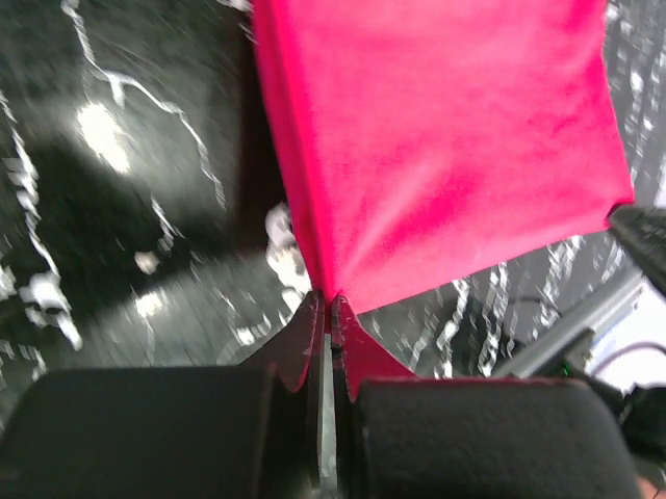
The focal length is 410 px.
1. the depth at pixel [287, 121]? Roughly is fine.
It's about 150 millimetres away.
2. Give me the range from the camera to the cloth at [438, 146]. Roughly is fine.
That's 187 millimetres.
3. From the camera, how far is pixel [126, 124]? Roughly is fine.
Pixel [126, 124] sits about 128 millimetres away.
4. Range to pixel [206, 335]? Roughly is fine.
Approximately 169 millimetres.
